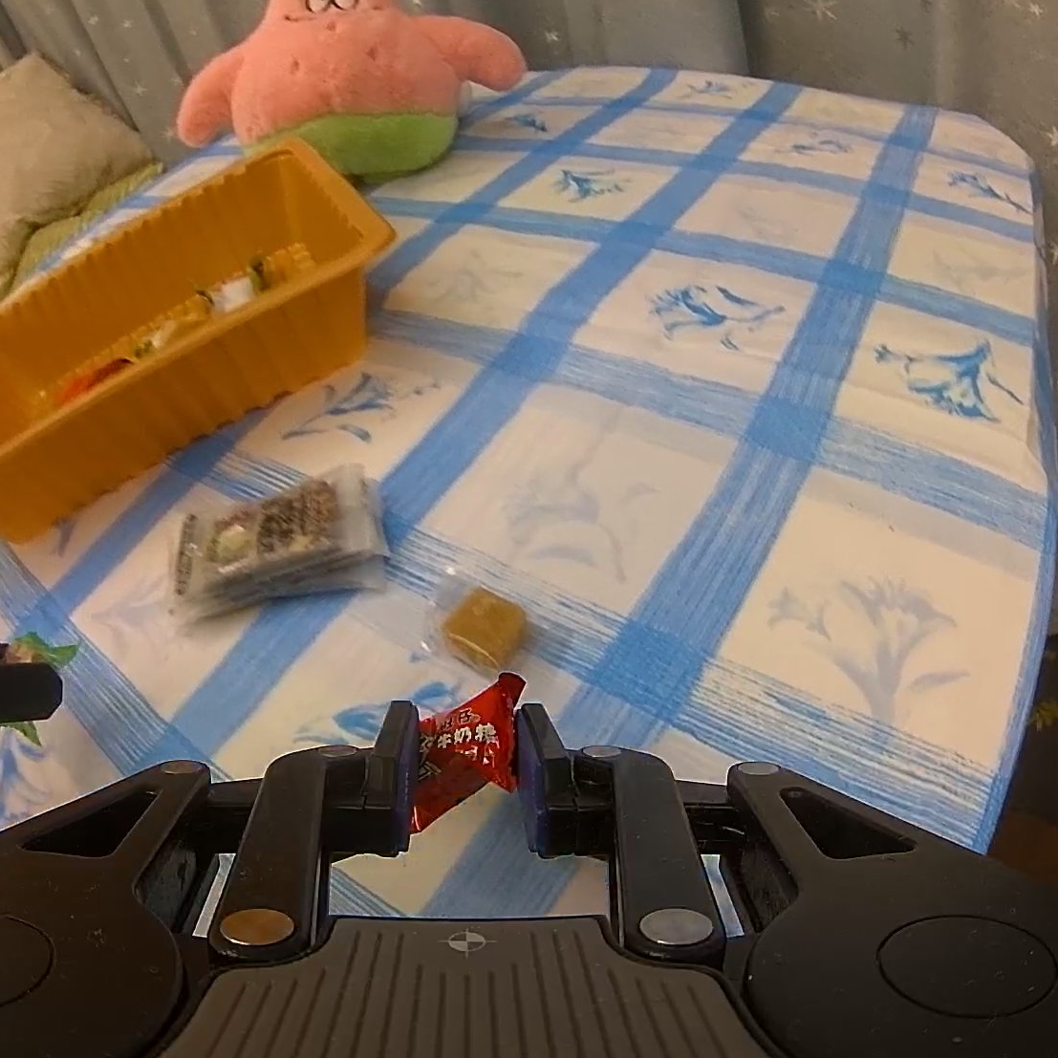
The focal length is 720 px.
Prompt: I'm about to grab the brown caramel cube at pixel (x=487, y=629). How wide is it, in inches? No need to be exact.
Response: 1 inch

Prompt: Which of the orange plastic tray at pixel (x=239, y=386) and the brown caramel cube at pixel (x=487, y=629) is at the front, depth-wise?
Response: the brown caramel cube

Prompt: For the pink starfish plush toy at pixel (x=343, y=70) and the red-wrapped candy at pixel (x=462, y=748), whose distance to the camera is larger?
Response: the pink starfish plush toy

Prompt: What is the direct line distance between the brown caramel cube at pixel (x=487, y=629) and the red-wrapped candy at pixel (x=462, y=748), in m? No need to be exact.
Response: 0.08 metres

